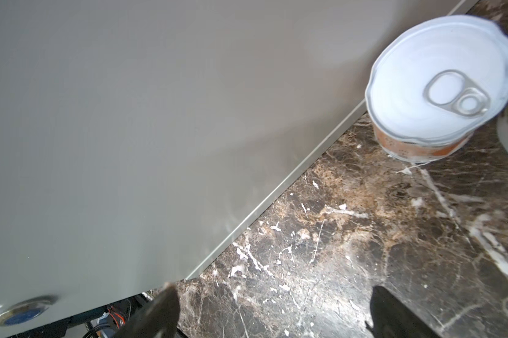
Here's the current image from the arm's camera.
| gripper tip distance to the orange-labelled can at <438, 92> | 147 millimetres |
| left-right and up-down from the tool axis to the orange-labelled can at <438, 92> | 102 millimetres right, 77 millimetres up |
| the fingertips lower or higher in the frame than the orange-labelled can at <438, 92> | lower |
